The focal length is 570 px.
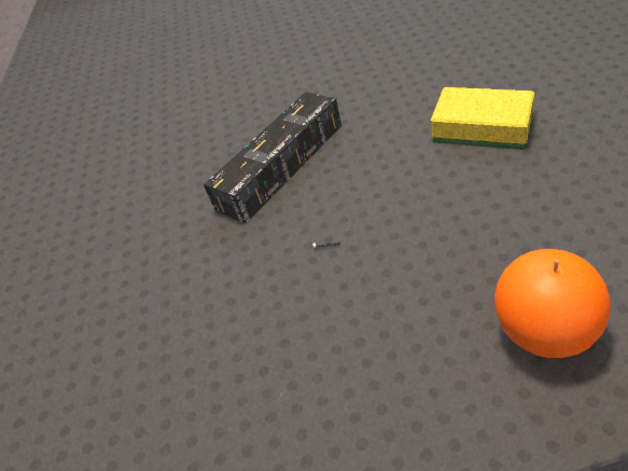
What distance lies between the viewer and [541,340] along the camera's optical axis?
36.0 centimetres

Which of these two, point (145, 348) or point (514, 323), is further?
point (145, 348)

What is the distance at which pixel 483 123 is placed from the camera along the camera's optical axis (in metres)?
0.54

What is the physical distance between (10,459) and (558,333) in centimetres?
39.7

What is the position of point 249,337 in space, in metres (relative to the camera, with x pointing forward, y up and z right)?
(0.462, -0.082, -0.052)

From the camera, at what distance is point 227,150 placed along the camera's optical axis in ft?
2.13

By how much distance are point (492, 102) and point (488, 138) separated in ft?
0.13

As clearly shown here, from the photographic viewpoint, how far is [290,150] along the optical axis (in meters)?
0.57

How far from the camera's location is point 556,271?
360 millimetres

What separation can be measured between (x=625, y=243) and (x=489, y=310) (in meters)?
0.13

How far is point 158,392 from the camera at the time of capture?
444 mm

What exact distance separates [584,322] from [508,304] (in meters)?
0.05

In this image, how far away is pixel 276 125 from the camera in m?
0.60

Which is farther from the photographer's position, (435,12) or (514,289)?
(435,12)

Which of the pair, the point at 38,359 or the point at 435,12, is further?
the point at 435,12

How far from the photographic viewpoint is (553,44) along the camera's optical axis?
667mm

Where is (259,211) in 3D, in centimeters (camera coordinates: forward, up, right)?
(56.4, 2.4, -5.4)
